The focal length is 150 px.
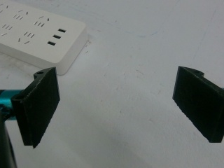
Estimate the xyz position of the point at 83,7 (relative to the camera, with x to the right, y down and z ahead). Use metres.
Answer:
(-0.058, -0.154, 0.301)

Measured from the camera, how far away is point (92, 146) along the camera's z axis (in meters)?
0.174

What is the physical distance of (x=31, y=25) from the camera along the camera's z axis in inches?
8.97

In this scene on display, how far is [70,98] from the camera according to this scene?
7.96 inches

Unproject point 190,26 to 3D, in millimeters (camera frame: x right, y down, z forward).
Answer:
(141, -103, 280)

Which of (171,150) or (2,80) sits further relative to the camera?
(2,80)

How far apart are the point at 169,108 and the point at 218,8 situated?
25.0cm

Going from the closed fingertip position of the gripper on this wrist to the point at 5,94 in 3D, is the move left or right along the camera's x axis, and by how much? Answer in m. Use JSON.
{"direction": "left", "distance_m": 0.060}

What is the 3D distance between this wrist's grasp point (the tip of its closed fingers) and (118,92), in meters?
0.097

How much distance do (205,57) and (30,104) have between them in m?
0.259

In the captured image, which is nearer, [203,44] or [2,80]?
[2,80]

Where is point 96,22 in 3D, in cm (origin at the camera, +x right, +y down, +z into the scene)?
(-2.9, -11.3, 27.8)

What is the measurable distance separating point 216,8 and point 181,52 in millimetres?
149

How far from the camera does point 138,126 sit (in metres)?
0.187

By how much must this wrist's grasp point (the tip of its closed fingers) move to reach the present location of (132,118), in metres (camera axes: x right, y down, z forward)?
(0.023, 0.036, 0.079)

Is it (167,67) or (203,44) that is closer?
(167,67)

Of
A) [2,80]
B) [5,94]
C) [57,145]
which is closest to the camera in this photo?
[5,94]

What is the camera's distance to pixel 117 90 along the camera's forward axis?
211 mm

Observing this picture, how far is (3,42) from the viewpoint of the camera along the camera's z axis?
0.210 meters

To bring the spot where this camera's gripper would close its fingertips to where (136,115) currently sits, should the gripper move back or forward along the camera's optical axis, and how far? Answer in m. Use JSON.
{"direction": "forward", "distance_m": 0.081}

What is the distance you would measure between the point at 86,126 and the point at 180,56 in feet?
0.585

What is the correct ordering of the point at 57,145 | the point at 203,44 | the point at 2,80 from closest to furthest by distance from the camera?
the point at 57,145 → the point at 2,80 → the point at 203,44

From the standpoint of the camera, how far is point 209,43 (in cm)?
26.0

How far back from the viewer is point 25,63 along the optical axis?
0.228 metres

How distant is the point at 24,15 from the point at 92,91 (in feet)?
0.557

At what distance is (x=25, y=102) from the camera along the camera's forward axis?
6.8 centimetres

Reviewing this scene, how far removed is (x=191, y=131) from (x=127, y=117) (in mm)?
77
